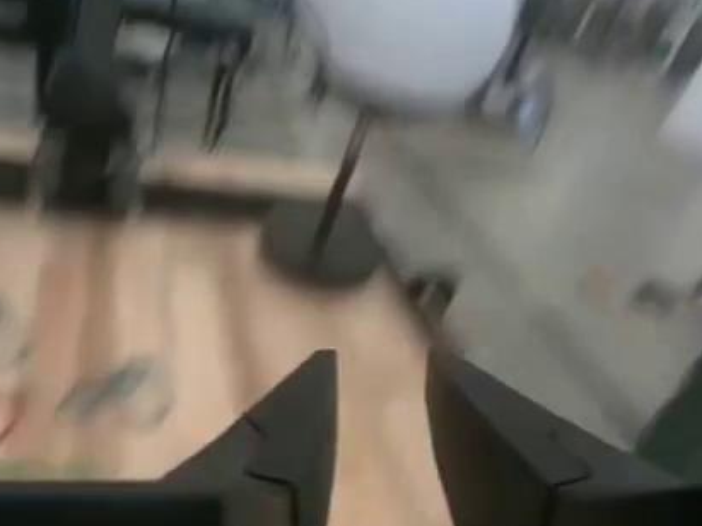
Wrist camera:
How far does the camera sit from the spot at pixel (554, 149)? -> About 12.5ft from the camera.
Give me the depth of the spot at pixel (617, 239). -> I'd say 10.0ft.
Depth estimate for the spot at pixel (284, 344), please. -> 1.8ft from the camera.
How far off is the spot at pixel (426, 164) from whoever took this picture? -> Depth: 11.4ft.
